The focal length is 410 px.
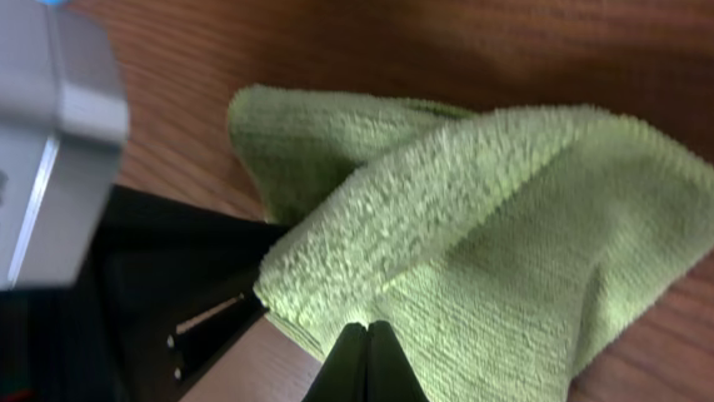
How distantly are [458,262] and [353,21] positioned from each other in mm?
106

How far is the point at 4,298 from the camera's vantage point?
97mm

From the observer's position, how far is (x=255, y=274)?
5.33 inches

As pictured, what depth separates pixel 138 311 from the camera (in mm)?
104

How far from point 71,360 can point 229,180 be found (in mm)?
128

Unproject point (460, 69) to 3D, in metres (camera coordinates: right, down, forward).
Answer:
(0.039, -0.049, 0.150)

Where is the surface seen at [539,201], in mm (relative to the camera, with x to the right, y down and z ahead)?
(58, 0, 128)

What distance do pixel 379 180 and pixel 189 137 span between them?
14.4cm

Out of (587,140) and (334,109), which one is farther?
(334,109)

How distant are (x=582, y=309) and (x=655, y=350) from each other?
2.9 centimetres

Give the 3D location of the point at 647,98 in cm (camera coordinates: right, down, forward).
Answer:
(9.1, -3.2, 12.5)

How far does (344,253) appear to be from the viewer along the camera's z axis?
11.8cm

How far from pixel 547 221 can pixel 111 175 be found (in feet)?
0.390

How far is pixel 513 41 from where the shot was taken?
141mm

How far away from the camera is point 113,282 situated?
10.6cm

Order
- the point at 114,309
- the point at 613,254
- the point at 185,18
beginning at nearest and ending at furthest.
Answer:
the point at 114,309
the point at 613,254
the point at 185,18

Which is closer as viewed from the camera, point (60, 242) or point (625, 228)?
point (60, 242)

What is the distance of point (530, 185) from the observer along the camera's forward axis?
127 millimetres

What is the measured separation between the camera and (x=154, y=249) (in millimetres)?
120

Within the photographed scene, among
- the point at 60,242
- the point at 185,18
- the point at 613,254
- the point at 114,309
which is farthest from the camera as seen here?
the point at 185,18

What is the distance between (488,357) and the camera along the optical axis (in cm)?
13.7

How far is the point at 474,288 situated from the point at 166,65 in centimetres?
19.5
